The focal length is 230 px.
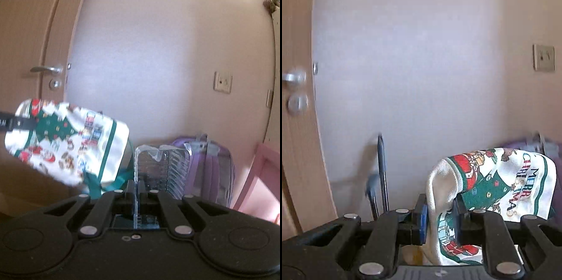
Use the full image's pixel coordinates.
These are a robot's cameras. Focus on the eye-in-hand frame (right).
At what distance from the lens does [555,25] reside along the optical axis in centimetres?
63.8

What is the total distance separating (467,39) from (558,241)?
0.672 meters

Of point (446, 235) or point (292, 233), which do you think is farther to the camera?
point (292, 233)

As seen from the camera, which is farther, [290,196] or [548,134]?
[548,134]

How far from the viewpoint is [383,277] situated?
0.057 meters

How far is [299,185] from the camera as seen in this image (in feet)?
1.934

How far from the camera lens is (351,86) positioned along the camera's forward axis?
0.660 m

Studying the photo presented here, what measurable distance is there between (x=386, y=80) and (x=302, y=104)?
0.822 ft

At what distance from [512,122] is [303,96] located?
62.6cm

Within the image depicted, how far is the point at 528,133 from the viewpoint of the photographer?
0.733 meters

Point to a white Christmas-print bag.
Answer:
(493, 183)

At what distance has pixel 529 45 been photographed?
656 mm

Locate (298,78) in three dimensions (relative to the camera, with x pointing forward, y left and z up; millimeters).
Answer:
(519, 313, 153)

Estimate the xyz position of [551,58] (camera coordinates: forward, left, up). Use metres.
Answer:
(0.669, -0.429, 0.279)

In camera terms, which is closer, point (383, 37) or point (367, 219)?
point (383, 37)

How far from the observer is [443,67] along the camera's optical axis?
0.664 meters

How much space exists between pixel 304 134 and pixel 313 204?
0.675 feet

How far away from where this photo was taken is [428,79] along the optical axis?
0.671 meters
